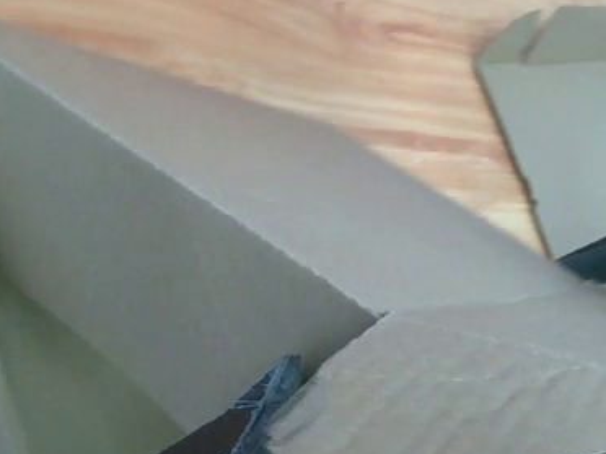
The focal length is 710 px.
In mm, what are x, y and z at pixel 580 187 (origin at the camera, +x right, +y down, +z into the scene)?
(245, -35, 602)

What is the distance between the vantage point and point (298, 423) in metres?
0.114

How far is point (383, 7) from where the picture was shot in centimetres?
56.7

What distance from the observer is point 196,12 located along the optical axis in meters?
0.486

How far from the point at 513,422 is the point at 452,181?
1.482ft

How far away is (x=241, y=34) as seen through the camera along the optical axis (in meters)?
0.496

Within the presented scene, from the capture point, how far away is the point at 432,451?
3.87 inches

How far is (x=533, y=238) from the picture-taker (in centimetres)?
56.0

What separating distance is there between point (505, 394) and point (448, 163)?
44.8cm

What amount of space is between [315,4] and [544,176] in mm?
235

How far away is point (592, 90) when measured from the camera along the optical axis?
26.05 inches

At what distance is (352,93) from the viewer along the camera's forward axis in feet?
1.718

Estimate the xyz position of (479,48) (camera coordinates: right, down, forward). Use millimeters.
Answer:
(153, -154, 605)

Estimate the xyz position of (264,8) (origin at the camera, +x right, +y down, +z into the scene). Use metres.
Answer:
(-0.025, -0.152, 0.512)

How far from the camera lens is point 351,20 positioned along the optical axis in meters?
0.548
